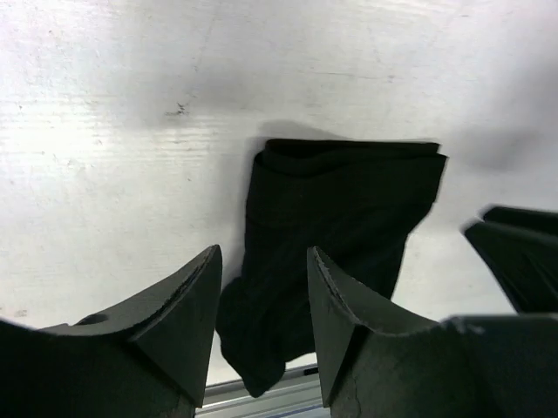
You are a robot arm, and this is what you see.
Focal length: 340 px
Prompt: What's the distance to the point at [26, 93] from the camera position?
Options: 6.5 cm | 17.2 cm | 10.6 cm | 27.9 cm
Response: 17.2 cm

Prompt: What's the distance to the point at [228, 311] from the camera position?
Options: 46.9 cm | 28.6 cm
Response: 28.6 cm

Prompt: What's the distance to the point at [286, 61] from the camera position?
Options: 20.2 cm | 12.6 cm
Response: 20.2 cm

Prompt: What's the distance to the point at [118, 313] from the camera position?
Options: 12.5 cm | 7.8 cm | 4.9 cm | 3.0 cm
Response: 7.8 cm

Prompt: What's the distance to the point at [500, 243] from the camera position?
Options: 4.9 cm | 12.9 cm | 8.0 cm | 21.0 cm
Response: 21.0 cm

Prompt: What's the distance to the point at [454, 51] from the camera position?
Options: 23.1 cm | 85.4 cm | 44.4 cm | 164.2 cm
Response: 23.1 cm

